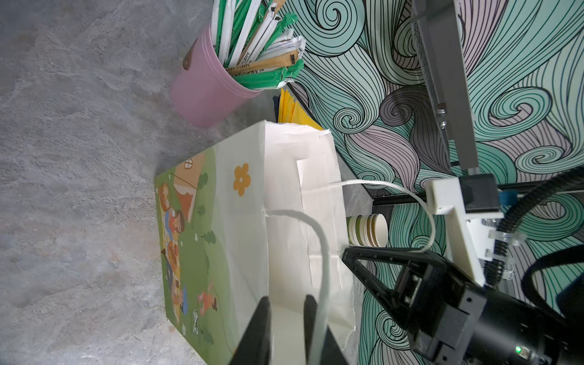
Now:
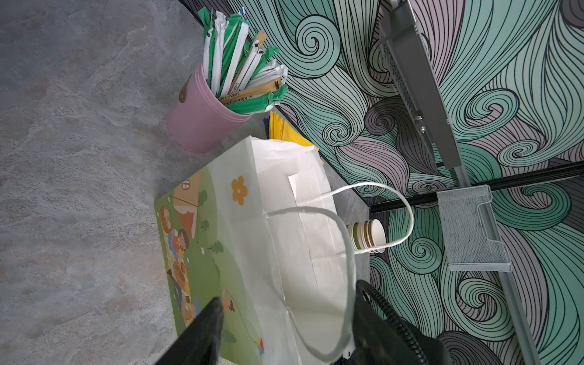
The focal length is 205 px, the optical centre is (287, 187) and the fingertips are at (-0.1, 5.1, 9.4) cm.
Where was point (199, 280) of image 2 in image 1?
[189, 267]
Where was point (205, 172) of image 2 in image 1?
[210, 153]
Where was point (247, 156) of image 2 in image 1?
[258, 142]
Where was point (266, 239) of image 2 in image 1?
[260, 240]
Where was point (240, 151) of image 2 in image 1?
[251, 136]
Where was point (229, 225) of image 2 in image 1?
[225, 215]
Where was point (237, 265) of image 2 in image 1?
[226, 262]
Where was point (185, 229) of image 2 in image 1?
[182, 210]
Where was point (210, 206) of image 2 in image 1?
[209, 192]
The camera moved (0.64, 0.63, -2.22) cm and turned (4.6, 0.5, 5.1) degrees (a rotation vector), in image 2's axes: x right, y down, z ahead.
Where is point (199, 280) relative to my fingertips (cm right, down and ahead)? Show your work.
In image 1: (189, 267)
Lens distortion: small, but non-square pixels can throw off triangulation
Depth by eye ≈ 26.8 cm
Right of the camera ≈ -11.6 cm
Down from the camera ≈ 11.3 cm
From the fingertips = (right, down, depth) − fingertips = (-11.6, 11.3, 26.8) − (-0.1, 5.1, 9.4) = (-11.5, 6.2, 17.4) cm
Is that point where the fingertips would close? no
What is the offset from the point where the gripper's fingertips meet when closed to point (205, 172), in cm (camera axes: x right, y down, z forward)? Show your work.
In image 1: (210, 153)
Lens distortion: small
Corrected for the turn = (210, 153) rotated by (-4.6, -0.5, -5.1) degrees = (207, 177)
Parallax in y = 177 − 172 = 5 px, too small to triangulate
Depth by eye ≈ 23.0 cm
Right of the camera = (x − centre x) × depth / focal length = (205 − 287) × 23.0 / 205 = -9.2 cm
Down from the camera = (y − centre y) × depth / focal length = (172 − 187) × 23.0 / 205 = -1.7 cm
From the fingertips = (right, down, depth) − fingertips = (-9.2, -1.7, 23.0) − (-0.1, 5.1, 9.4) = (-9.1, -6.8, 13.6) cm
Is that point where the fingertips would close? no
